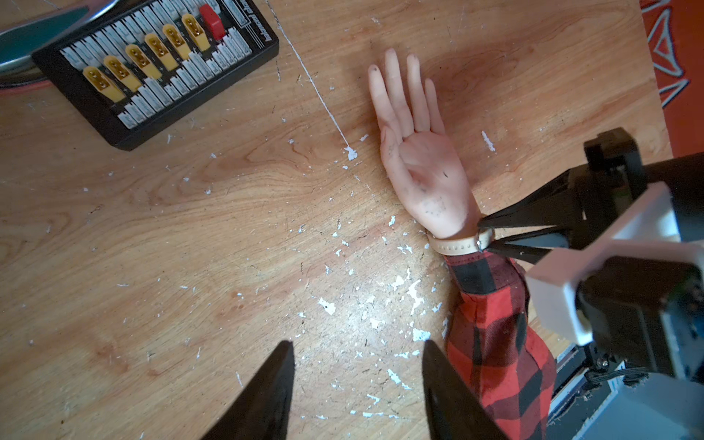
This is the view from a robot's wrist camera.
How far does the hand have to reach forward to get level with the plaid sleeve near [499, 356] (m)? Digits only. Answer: 0.089
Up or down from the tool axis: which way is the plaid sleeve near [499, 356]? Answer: down
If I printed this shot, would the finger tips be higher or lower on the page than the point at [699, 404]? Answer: higher
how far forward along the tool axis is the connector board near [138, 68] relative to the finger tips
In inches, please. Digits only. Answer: 5.4
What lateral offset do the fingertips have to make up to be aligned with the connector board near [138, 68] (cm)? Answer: left: 15.5
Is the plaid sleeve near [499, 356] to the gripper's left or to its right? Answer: right
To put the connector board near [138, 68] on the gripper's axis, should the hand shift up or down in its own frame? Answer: up
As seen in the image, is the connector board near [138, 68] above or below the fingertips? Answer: above
